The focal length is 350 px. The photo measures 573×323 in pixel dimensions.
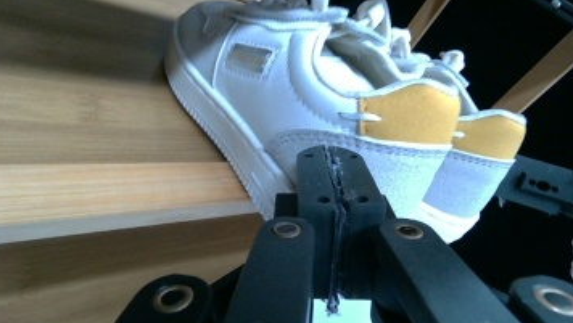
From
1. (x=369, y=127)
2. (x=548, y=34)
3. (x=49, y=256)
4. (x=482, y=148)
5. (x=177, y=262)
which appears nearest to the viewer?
(x=369, y=127)

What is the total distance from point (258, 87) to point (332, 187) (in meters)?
0.068

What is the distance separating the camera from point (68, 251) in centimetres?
27.4

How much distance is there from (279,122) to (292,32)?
0.045 metres

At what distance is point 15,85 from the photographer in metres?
0.129

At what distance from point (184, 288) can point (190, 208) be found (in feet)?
0.223

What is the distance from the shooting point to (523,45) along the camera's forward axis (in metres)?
0.982

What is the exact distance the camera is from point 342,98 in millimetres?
125

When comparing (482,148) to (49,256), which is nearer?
(482,148)

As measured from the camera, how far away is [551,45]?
0.941 m

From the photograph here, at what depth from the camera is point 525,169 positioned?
17.2cm

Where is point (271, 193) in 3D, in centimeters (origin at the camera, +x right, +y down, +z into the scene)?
(-0.5, 1.2, 12.6)

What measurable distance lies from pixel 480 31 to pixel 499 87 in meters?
0.186

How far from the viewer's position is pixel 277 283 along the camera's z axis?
5.9 centimetres

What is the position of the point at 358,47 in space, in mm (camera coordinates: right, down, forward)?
(34, -55, 165)

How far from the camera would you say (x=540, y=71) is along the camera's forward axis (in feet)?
0.937

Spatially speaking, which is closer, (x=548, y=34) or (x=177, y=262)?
(x=177, y=262)

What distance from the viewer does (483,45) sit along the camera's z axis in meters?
1.053

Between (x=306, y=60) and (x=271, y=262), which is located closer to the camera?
(x=271, y=262)

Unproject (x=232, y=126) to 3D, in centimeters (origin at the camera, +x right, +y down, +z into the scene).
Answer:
(-2.2, -1.4, 14.2)

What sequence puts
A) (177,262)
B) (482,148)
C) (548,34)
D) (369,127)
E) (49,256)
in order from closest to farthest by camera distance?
(369,127), (482,148), (49,256), (177,262), (548,34)
